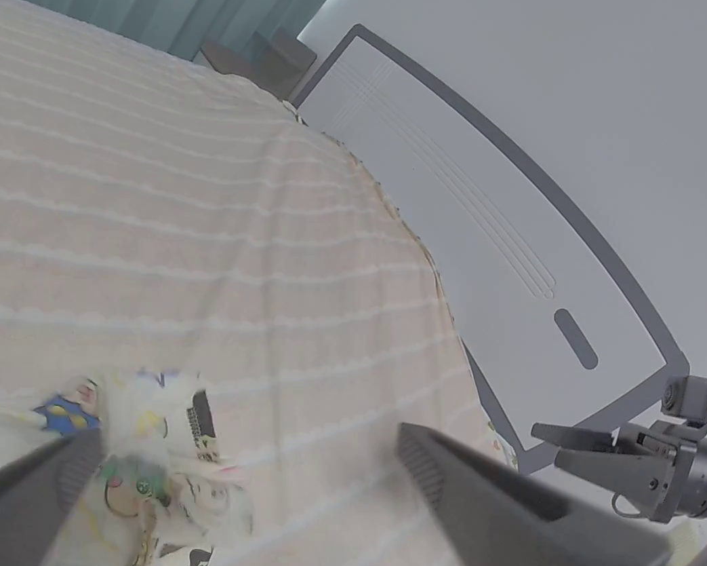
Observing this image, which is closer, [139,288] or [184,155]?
[139,288]

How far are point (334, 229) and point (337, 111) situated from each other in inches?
28.81

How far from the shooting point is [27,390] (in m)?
0.19

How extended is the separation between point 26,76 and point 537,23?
1.27 meters

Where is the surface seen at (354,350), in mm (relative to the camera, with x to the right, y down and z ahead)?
(3, 105, 555)

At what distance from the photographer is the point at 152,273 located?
36.4 cm

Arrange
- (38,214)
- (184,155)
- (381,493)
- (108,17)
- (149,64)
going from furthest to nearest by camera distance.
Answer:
(108,17), (149,64), (184,155), (381,493), (38,214)

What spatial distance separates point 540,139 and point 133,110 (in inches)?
38.14

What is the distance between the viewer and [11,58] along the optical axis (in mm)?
353

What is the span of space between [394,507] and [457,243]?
691mm

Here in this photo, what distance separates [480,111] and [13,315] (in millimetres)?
1114

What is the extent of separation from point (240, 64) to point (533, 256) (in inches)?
53.50

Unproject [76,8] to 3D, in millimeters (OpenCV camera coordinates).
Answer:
(-885, -964, 737)

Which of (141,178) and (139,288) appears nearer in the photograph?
(139,288)

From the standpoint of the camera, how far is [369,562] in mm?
354

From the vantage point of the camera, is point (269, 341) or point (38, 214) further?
point (269, 341)

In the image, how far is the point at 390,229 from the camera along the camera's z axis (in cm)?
80.8

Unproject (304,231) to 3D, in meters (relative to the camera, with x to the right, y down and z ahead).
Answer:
(-0.090, -0.095, 0.647)

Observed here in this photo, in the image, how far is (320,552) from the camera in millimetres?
318

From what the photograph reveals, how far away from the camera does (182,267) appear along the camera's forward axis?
1.340ft

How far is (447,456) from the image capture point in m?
0.08

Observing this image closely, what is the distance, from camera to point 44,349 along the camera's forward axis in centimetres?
21.9

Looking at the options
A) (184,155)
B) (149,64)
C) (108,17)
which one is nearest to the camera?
(184,155)
